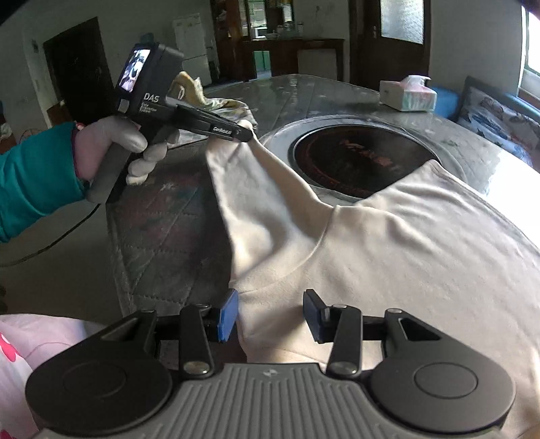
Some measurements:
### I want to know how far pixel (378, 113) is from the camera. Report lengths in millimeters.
That's 460 mm.

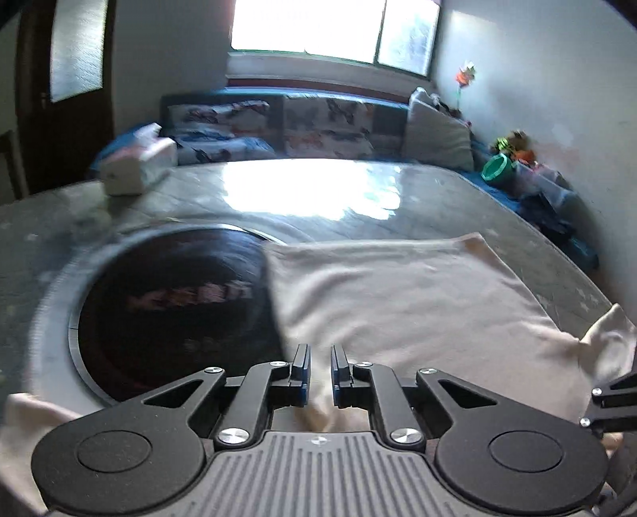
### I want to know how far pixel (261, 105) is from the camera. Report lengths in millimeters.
That's 1580 mm.

